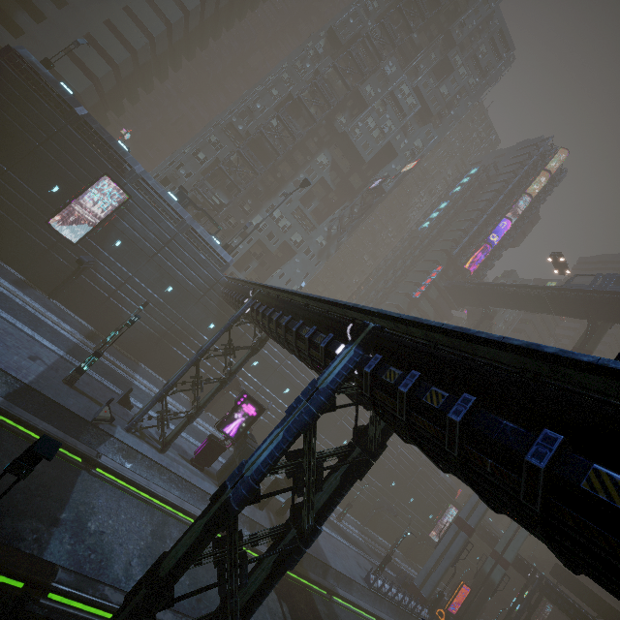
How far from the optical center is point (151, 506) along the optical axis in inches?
669

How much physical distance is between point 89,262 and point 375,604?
127ft

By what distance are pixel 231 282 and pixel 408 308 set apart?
3793 centimetres

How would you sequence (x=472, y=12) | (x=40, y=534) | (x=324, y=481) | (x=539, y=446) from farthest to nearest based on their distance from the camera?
(x=472, y=12)
(x=40, y=534)
(x=324, y=481)
(x=539, y=446)

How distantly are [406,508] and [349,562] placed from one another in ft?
78.5

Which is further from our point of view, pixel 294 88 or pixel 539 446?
pixel 294 88

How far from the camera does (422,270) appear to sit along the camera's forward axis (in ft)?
199

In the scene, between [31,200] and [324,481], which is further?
[31,200]

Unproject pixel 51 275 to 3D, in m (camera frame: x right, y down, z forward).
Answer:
(-22.81, -3.04, 27.39)

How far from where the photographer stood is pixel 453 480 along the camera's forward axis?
71812 millimetres

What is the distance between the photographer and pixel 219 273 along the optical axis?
3278cm

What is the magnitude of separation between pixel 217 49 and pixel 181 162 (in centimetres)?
4443

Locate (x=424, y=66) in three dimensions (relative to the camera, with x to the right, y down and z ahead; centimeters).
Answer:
(2066, -4384, 5578)

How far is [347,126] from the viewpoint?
49125mm

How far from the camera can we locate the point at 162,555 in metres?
8.05

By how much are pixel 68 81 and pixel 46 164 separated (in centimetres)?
1928

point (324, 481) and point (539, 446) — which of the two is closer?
point (539, 446)

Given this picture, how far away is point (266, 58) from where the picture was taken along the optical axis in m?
75.6

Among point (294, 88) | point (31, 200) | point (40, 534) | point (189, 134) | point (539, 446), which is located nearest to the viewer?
point (539, 446)

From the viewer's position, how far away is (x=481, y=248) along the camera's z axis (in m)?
63.8

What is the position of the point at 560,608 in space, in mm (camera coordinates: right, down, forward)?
(31858, 38020, 39438)

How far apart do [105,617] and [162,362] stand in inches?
925

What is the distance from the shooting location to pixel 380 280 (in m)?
69.1
